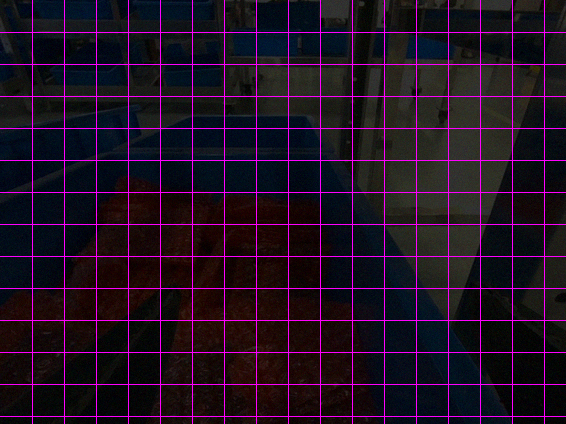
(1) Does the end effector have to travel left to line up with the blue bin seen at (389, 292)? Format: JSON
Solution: {"estimate": false}
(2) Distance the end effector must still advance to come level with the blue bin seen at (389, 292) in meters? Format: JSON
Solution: {"estimate_m": 0.081}
